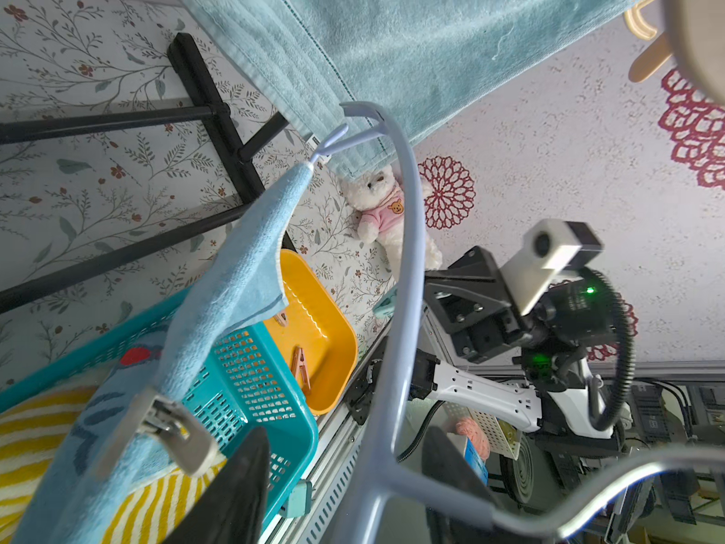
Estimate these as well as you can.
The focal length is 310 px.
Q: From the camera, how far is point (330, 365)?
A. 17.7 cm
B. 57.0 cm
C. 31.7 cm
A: B.
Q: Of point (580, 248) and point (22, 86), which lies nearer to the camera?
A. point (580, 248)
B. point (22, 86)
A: A.
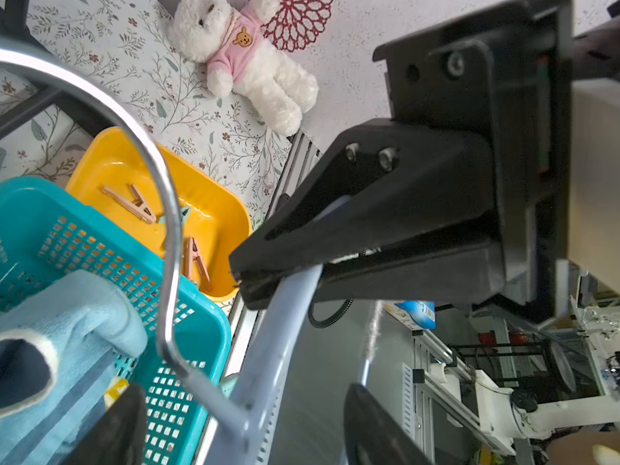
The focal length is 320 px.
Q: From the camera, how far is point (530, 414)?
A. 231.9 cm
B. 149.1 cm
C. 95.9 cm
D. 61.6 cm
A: C.
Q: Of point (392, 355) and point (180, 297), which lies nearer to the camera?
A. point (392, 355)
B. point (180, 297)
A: B.
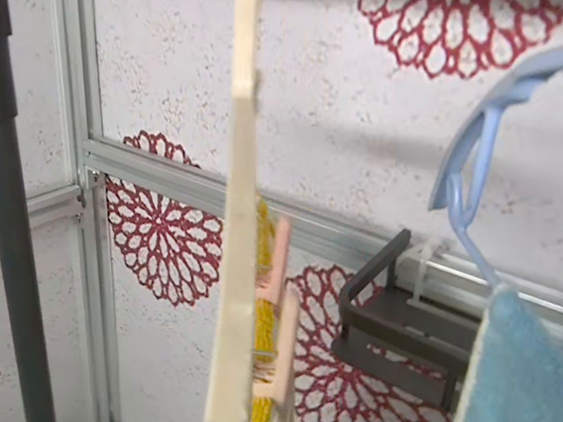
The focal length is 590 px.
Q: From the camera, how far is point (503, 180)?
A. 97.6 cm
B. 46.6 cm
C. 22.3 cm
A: B.
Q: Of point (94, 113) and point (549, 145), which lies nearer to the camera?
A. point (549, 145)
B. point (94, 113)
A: A.
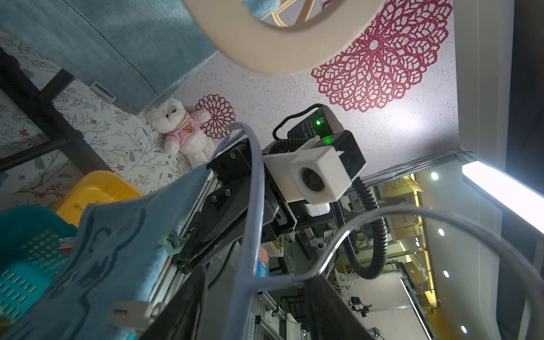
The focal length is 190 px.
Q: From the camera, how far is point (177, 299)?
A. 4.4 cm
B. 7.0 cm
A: B.
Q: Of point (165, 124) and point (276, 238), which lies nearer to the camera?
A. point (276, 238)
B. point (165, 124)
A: A.
